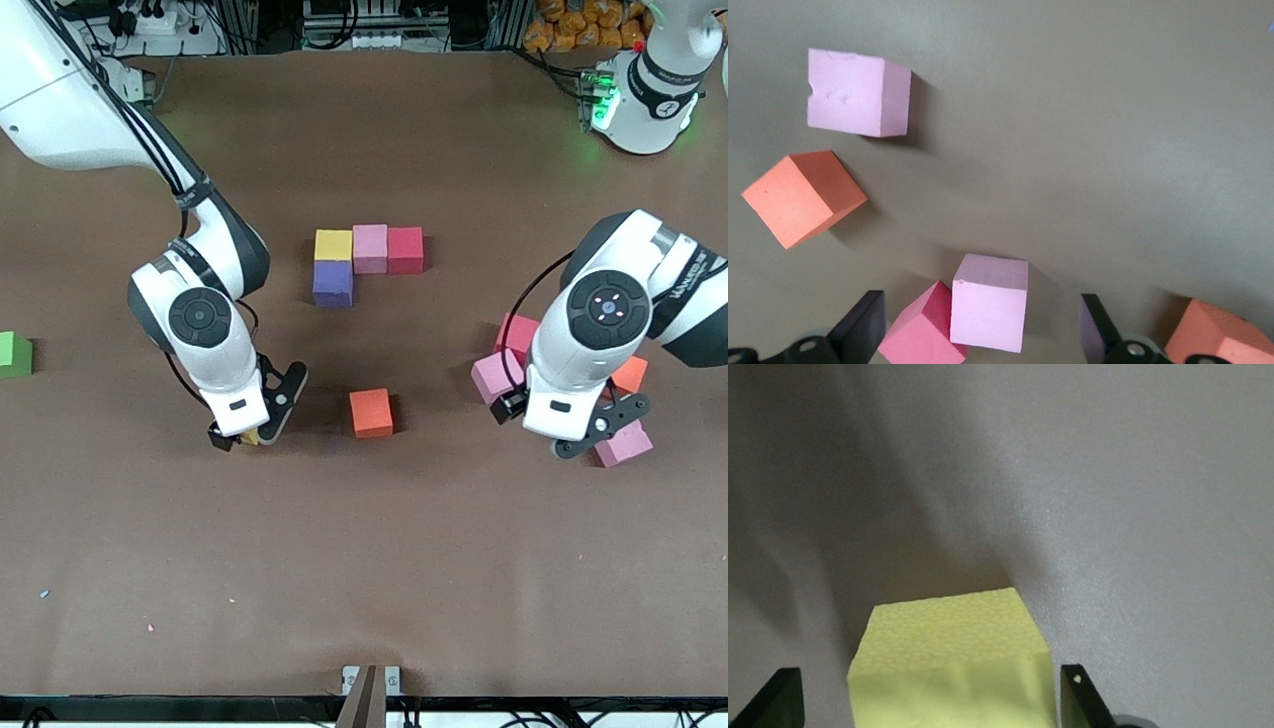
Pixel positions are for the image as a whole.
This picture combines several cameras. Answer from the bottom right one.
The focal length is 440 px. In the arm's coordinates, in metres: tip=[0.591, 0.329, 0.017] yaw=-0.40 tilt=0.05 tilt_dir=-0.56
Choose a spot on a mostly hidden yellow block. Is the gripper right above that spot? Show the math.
Mostly hidden yellow block: at (954, 693)
Spot straight below the gripper: (932, 671)
Error right in the image ≈ 0.006 m
Error up in the image ≈ 0.013 m, after correcting for the viewing angle (in raw pixels, the point is below the landing spot)
Image right, in the arm's axes = (cos(yaw), sin(yaw)) = (cos(-0.40), sin(-0.40)) = (0.921, -0.389)
Image up, in the arm's axes = (-sin(yaw), cos(yaw)) = (0.389, 0.921)
Move = error right × image right + error up × image up = 0.006 × (0.921, -0.389) + 0.013 × (0.389, 0.921) = (0.011, 0.010) m
New position = tip + move = (0.591, 0.329) + (0.011, 0.010) = (0.602, 0.339) m
Length of the move = √(0.011² + 0.010²) = 0.015 m
Lined up (within 0.02 m)? 0.015 < 0.02, so yes
